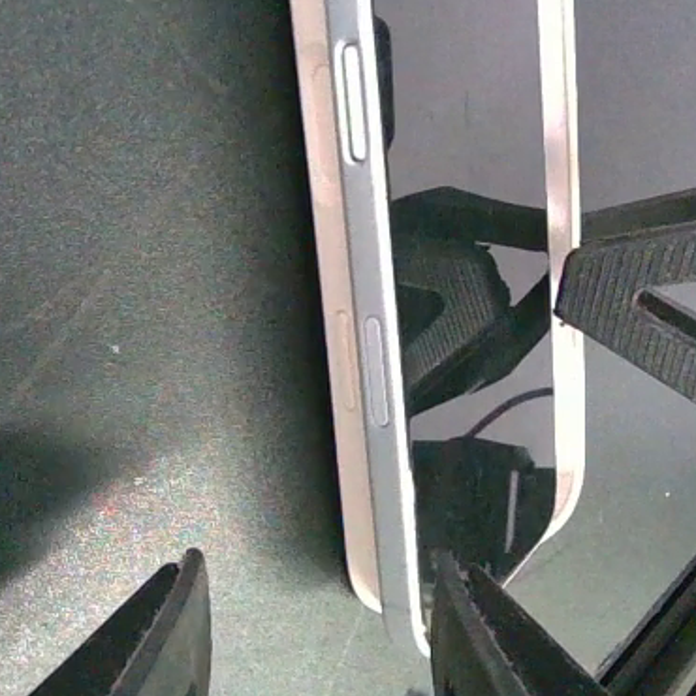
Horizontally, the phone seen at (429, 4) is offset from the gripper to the right.
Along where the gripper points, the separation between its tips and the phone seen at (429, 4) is 9 centimeters.
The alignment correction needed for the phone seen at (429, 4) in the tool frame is 2 centimeters to the right and 7 centimeters up.
